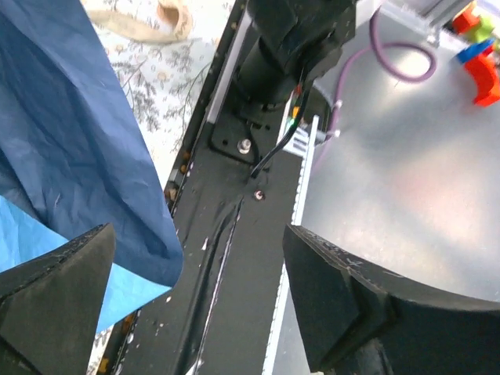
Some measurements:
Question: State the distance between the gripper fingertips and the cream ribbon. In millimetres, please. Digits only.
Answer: 314

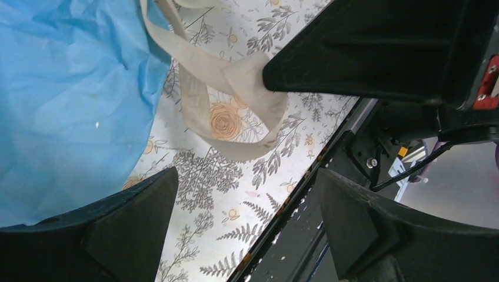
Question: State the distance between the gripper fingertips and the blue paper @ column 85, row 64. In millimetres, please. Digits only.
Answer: 127

